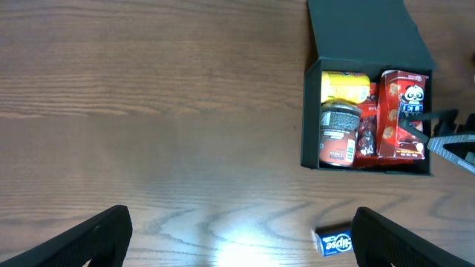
Tip to tip, the can @ (340, 112) measures about 10.8 centimeters.
The width of the can @ (340, 112) is 6.0 centimeters.
Seen from the camera, the can @ (340, 112) lies at a depth of 40.3 centimeters.
